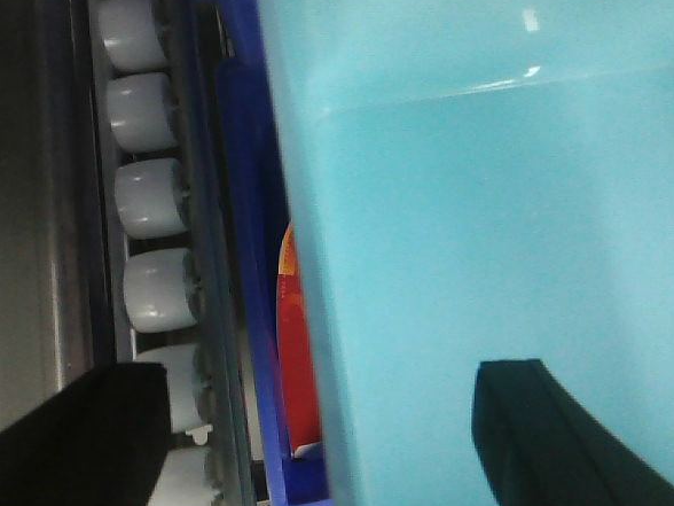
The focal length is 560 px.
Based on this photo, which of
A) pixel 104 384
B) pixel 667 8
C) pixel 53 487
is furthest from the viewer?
pixel 667 8

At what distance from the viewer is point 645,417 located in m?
0.221

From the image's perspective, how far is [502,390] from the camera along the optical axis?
10.0cm

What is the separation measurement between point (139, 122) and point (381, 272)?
4.74 inches

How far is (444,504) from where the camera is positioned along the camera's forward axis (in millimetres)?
231

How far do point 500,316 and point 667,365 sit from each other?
6.5 cm

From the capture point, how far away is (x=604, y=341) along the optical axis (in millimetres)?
222

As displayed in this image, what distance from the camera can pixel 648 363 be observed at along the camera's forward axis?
223mm

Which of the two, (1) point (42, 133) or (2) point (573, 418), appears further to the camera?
(1) point (42, 133)

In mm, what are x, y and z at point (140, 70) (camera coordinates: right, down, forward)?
(-91, -84, 257)

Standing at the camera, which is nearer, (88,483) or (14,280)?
(88,483)

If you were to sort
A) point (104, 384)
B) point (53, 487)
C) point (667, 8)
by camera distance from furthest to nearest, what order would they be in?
point (667, 8)
point (104, 384)
point (53, 487)

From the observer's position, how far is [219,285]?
0.802 ft

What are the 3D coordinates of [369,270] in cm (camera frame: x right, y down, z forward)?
(1.3, 0.7, 23.1)

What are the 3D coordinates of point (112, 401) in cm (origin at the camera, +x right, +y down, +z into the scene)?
(-3.8, 2.5, 9.6)

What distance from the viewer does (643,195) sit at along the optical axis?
22.8 centimetres

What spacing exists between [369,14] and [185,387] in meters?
0.162

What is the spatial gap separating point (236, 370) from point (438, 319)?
90mm

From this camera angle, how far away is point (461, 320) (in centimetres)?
22.2

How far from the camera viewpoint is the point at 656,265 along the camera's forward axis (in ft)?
0.742

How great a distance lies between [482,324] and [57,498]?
17.3 cm
